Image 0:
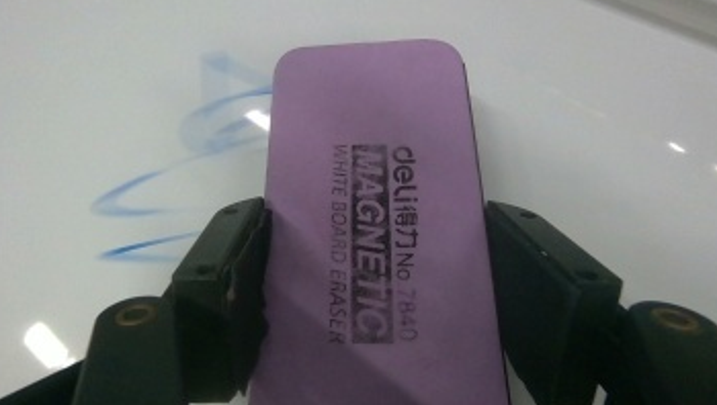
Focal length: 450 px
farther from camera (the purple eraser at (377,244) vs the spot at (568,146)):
The spot at (568,146)
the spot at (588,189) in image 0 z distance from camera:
13.3 cm
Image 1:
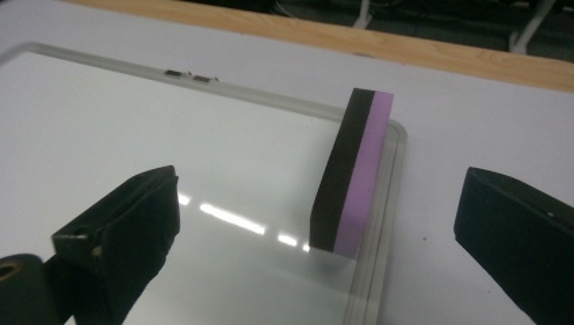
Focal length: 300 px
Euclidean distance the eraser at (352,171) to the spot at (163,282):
13.1 cm
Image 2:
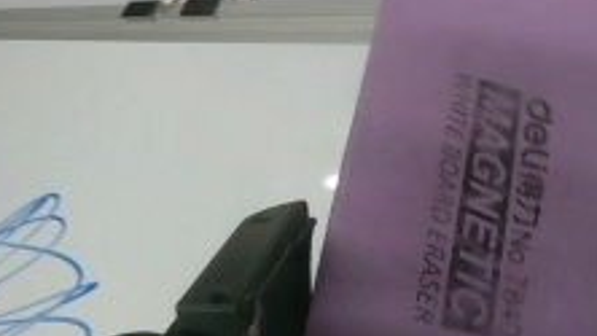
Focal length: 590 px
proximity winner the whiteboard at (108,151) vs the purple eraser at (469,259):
The purple eraser
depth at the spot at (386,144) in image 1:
23.7 cm
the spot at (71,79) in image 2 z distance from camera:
26.0 cm
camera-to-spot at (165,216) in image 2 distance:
19.2 cm
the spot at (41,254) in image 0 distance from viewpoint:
13.0 cm
